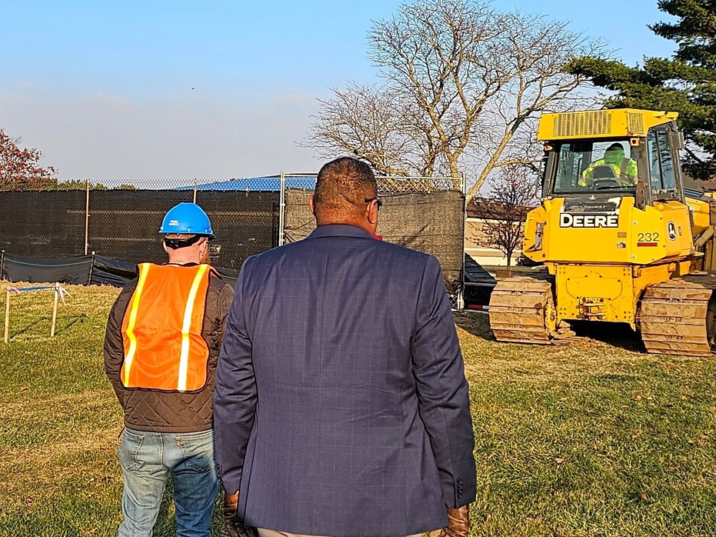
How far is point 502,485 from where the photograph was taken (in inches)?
222

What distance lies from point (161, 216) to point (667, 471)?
14.4m

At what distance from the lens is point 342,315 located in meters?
2.48

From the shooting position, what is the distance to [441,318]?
253 cm

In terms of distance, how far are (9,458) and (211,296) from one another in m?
3.62

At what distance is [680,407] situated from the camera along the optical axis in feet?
26.1

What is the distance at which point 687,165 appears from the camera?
25.3 m

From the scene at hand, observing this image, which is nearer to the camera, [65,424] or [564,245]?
[65,424]

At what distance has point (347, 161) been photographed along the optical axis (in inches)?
108

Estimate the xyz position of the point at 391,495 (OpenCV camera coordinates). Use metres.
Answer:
(0.10, 0.66, 2.49)

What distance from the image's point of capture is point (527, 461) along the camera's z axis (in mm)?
6225

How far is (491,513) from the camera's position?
512 cm

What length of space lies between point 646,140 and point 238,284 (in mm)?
9660

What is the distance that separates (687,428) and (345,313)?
220 inches

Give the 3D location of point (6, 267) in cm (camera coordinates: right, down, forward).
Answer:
(-842, -3, 2029)

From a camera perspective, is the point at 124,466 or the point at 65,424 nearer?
the point at 124,466

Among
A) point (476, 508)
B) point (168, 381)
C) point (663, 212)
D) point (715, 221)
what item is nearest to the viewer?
point (168, 381)

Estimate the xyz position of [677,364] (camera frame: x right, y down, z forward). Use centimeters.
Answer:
(391, 117, 1039)

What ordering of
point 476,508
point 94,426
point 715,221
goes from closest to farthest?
point 476,508
point 94,426
point 715,221

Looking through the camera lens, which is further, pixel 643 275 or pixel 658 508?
pixel 643 275

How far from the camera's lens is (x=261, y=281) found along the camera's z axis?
8.52 ft

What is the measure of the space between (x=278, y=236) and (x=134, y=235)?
3889 mm

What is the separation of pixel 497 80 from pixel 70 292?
20.0m
